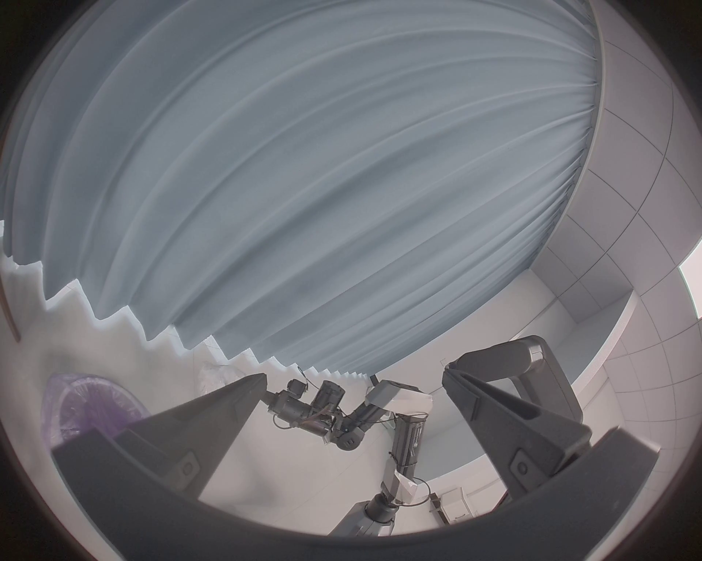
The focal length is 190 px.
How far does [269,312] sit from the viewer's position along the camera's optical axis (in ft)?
2.12

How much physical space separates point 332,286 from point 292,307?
16.3cm

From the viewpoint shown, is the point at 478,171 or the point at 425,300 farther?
the point at 425,300

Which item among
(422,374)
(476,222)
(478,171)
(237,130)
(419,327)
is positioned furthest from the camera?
(422,374)

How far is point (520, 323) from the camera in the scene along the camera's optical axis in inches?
68.36

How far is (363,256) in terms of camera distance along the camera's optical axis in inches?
24.49

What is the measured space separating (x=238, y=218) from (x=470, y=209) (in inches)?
28.83

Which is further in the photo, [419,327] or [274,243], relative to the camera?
[419,327]

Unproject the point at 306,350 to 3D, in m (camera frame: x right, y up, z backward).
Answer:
(-0.256, -0.394, -1.027)

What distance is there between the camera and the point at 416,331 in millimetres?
1595

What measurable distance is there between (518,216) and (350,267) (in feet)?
3.37

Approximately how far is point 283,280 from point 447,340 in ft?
7.25

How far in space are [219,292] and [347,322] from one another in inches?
24.42

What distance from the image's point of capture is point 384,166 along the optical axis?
438mm

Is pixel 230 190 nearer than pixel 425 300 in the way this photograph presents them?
Yes

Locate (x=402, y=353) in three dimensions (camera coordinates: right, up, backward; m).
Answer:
(0.573, -0.816, -2.024)

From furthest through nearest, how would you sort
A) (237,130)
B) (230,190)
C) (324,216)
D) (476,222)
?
1. (476,222)
2. (324,216)
3. (230,190)
4. (237,130)

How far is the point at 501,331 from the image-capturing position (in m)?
1.82

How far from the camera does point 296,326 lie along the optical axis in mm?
832

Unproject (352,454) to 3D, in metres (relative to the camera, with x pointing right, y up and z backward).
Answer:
(0.004, -1.237, -1.046)

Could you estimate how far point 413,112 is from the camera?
0.31 meters

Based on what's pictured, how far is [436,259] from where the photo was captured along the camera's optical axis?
0.81 m

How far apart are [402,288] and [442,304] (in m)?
0.66
